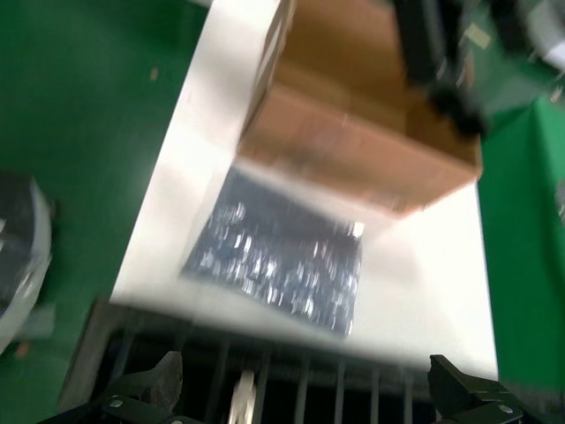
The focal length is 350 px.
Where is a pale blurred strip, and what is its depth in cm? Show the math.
Location: (237, 398)
Edge pixels: (232, 395), (256, 398)
Size in pixels = √((256 - 232)² + (398 - 395)²) = 24 px
Real size ≈ 2.1 cm
Depth = focal length × real size / size in pixels = 350 × 2.1 / 24 = 30.6 cm
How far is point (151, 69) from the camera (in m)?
1.371
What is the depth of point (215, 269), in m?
0.447
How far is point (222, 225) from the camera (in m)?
0.467
